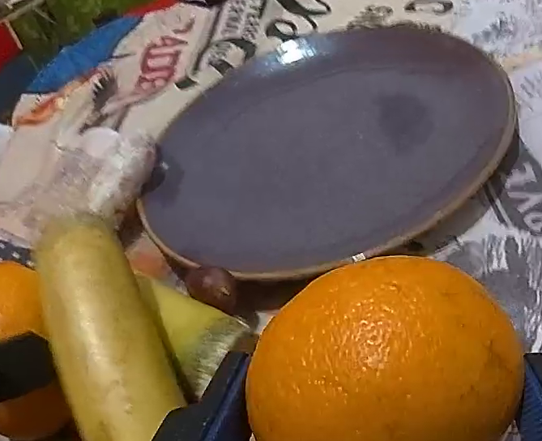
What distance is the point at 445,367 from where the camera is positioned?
7.9 cm

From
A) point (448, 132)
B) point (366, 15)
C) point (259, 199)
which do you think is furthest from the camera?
point (366, 15)

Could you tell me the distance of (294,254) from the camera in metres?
0.198

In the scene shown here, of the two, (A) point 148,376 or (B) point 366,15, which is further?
(B) point 366,15

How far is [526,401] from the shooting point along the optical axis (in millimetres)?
89

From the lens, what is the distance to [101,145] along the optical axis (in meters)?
0.323

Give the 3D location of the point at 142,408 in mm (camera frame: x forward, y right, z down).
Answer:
(128, -37, 50)

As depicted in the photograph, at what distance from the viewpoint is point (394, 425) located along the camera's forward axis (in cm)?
7.9

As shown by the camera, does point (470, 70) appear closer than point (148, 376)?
No

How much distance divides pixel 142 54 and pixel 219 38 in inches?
2.73

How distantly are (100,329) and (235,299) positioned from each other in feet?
0.188

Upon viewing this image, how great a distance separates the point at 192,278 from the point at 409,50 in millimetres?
184

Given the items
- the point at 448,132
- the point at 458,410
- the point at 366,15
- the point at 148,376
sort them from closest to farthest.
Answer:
the point at 458,410, the point at 148,376, the point at 448,132, the point at 366,15

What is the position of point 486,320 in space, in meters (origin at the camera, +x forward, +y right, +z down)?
(0.086, 0.040, 0.019)

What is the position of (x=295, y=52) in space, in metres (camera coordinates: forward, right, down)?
(0.308, 0.012, -0.107)

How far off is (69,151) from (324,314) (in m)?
0.293

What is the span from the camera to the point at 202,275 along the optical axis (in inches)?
7.29

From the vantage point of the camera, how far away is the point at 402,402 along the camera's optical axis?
0.078 meters

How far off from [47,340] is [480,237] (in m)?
0.161

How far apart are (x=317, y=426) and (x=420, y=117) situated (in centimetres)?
18.7

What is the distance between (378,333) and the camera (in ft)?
0.277

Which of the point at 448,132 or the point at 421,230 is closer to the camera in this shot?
the point at 421,230

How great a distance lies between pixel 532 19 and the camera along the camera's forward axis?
30.1cm
